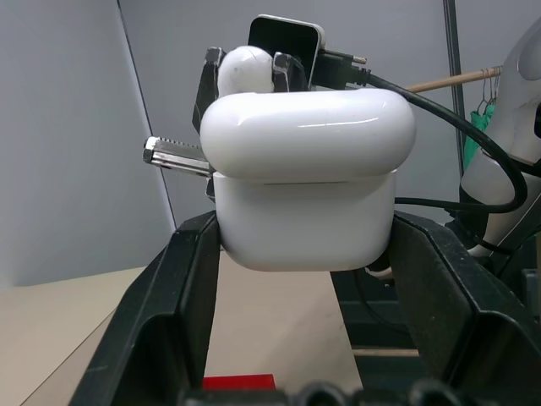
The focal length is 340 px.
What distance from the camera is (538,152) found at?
23.7cm

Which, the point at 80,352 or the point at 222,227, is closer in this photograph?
the point at 222,227

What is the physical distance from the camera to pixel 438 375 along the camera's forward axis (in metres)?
0.067

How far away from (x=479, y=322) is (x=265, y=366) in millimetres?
328

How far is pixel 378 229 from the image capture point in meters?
0.086

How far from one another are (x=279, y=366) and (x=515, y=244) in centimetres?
24.8

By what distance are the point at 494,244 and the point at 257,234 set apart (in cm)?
27.6

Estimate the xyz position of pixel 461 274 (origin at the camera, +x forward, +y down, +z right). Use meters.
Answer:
(0.064, 0.013, 0.037)

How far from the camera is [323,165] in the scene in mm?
75

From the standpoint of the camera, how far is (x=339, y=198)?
0.277ft

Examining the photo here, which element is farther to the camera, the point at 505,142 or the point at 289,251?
the point at 505,142

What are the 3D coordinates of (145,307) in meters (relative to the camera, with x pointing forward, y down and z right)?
(0.061, 0.019, -0.023)

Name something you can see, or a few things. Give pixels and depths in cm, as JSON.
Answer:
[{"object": "case", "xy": [304, 168], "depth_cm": 7.6}]

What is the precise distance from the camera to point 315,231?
0.288 feet

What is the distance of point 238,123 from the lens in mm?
72

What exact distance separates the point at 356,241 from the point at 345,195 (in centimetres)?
1.3

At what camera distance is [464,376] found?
0.064 metres

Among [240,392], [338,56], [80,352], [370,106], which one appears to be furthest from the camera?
[80,352]
